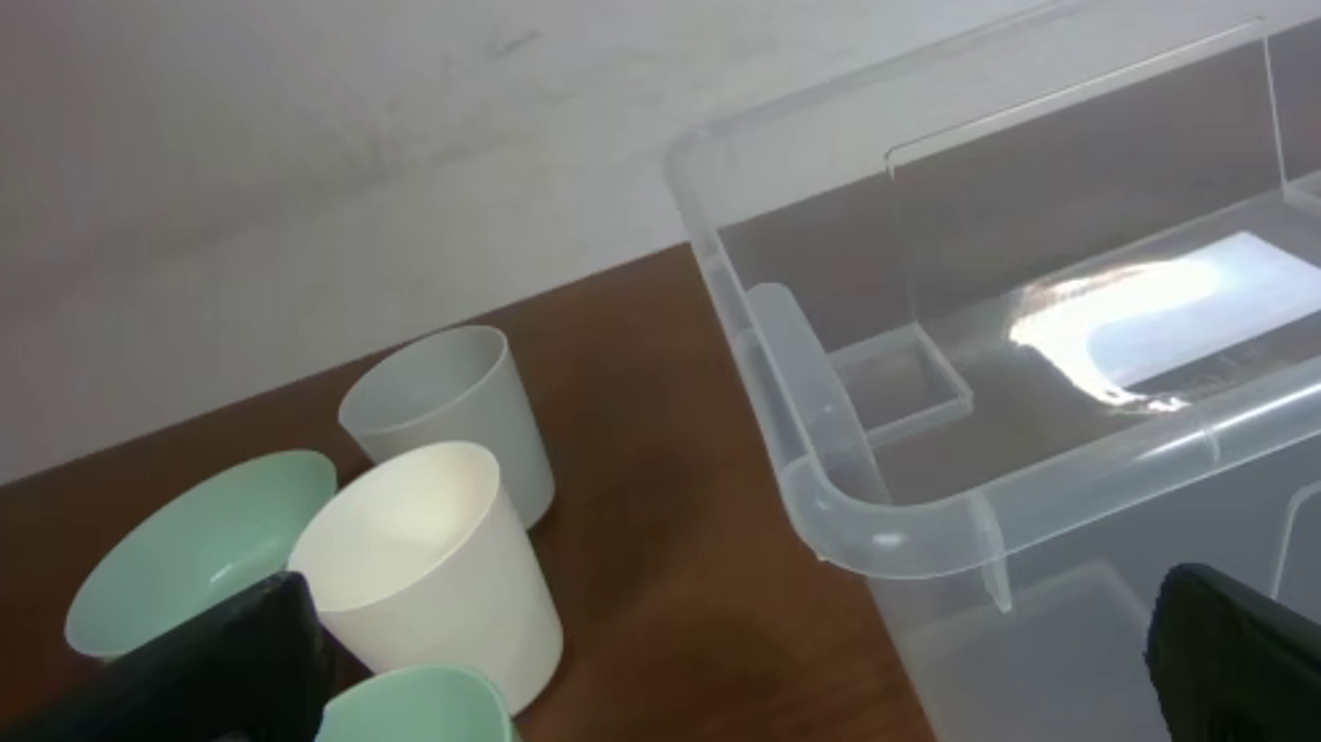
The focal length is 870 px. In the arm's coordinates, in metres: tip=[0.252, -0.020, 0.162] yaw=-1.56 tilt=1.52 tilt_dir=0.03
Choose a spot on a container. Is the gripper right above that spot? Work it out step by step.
Container: pixel (1151, 265)
Where the gripper would land: below the picture
Offset right in the picture ~ 0.158 m
Offset up in the picture ~ 0.320 m
Picture right, in the arm's axes = (cos(yaw), sin(yaw)) = (cos(-1.56), sin(-1.56)) = (0.011, -1.000)
Picture up, in the arm's axes = (-sin(yaw), cos(yaw)) = (1.000, 0.011)
Move = offset right * picture right + offset up * picture up = 0.158 * (0.011, -1.000) + 0.320 * (1.000, 0.011) = (0.322, -0.154) m
Target = tip + move = (0.252, -0.020) + (0.322, -0.154) = (0.574, -0.174) m
Length of the move = sqrt(0.322**2 + (-0.154)**2) = 0.357 m
Lined up (within 0.02 m)? 0.357 >= 0.02, so no
